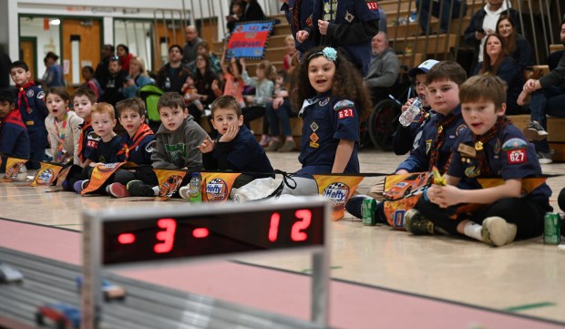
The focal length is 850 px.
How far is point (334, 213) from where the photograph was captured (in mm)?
4793

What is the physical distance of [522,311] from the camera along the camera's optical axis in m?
2.54

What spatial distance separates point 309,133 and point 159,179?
4.31ft

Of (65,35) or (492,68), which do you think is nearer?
(492,68)

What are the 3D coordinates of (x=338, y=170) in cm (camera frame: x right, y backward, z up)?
(34, -512, -4)

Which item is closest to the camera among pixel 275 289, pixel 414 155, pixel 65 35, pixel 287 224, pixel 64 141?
pixel 287 224

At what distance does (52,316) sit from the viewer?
85.8 inches

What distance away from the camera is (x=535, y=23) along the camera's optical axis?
424 inches

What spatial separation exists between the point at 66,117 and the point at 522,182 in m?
4.80

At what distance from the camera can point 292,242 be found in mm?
2184

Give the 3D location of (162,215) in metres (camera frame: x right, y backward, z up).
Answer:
(-0.28, -2.01, -0.12)

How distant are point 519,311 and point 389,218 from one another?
1.89 meters

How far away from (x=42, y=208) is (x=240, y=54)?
842 cm

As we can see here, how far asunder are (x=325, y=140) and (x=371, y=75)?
483cm

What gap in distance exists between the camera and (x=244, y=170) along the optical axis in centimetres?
575

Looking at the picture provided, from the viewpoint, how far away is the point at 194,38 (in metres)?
13.7

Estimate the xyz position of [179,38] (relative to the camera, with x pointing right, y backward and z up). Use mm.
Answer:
(-2335, -19281, 2839)

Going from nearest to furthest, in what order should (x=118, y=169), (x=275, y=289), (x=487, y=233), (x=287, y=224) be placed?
1. (x=287, y=224)
2. (x=275, y=289)
3. (x=487, y=233)
4. (x=118, y=169)

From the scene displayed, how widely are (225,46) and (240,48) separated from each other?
0.31 metres

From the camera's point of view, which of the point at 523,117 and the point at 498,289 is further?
the point at 523,117

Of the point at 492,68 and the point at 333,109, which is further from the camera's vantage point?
the point at 492,68

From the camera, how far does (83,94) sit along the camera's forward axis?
721 cm

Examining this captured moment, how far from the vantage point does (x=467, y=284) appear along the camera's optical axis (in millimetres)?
2951
